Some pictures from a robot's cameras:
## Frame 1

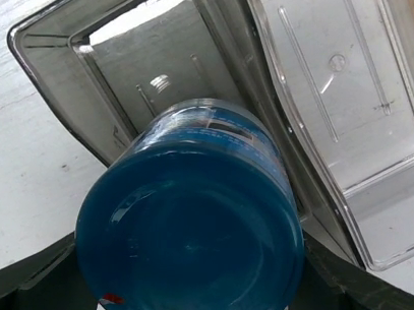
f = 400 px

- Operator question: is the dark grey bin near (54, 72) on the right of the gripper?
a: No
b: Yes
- a
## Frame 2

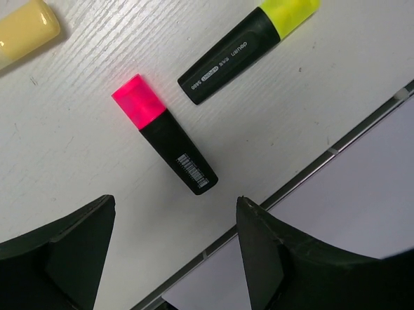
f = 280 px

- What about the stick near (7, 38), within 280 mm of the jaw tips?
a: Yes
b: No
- a
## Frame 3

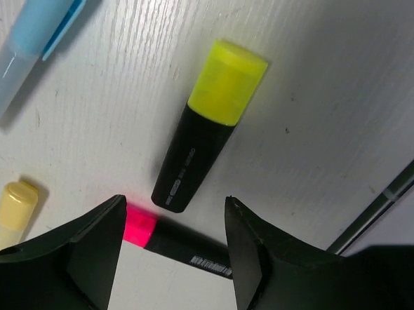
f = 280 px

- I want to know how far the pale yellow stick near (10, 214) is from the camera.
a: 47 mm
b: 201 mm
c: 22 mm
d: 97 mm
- b
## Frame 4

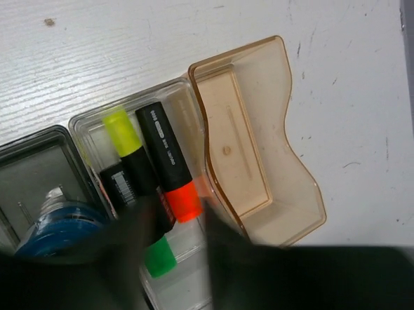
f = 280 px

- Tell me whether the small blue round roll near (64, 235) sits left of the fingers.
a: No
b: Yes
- b
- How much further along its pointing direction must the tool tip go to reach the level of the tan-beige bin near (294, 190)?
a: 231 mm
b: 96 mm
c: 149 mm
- b
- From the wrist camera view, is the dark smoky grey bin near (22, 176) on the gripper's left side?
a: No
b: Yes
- b
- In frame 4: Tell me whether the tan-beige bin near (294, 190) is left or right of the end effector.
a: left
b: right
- b
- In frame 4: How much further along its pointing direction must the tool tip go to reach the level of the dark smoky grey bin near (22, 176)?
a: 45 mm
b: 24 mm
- a
